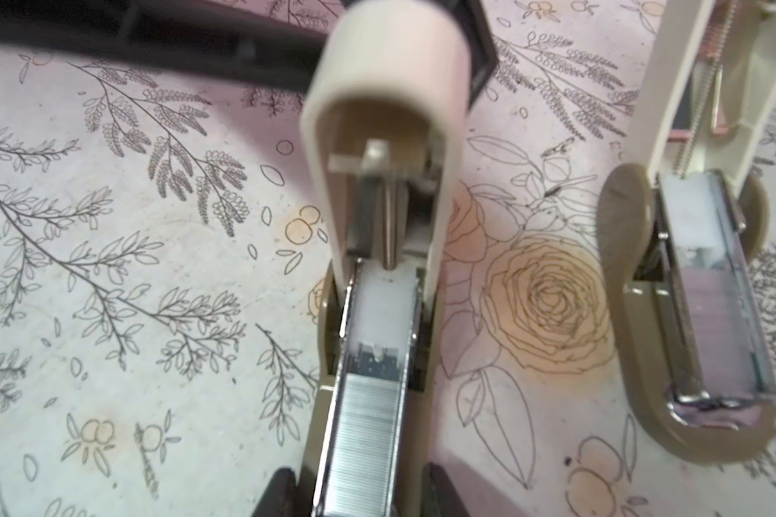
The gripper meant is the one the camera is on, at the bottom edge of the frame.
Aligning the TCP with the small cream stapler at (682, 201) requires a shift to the right.
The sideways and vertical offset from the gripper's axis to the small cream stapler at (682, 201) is 3.1 in right and 2.0 in up.
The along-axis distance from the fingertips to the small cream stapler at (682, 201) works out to 1.4 in.
